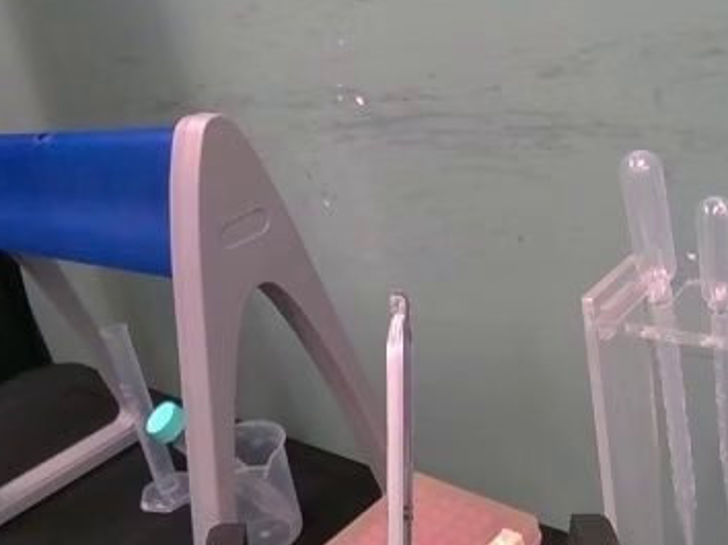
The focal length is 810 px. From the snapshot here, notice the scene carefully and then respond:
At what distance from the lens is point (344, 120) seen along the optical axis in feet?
2.708

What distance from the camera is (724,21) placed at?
54.5cm

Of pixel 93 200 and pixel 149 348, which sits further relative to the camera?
pixel 149 348

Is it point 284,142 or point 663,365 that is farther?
point 284,142

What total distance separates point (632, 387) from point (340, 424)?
29.67 inches

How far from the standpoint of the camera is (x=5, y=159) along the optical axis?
1.557 ft

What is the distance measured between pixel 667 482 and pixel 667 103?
0.313 meters

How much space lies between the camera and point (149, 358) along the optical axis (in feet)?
4.437

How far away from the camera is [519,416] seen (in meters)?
0.823

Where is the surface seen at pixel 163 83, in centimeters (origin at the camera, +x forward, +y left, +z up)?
(101.1, 25.2, 23.8)

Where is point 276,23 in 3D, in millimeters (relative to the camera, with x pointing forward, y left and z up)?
(836, 91, 258)

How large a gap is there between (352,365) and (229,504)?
0.100m

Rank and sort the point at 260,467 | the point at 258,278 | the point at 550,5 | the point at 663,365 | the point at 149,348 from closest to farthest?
the point at 663,365 < the point at 258,278 < the point at 260,467 < the point at 550,5 < the point at 149,348

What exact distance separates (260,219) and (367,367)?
1.979 ft

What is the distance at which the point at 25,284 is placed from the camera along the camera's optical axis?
1.385m

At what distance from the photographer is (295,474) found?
0.578m

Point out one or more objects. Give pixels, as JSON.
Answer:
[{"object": "thermometer", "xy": [395, 437]}]

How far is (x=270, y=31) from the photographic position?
2.779ft
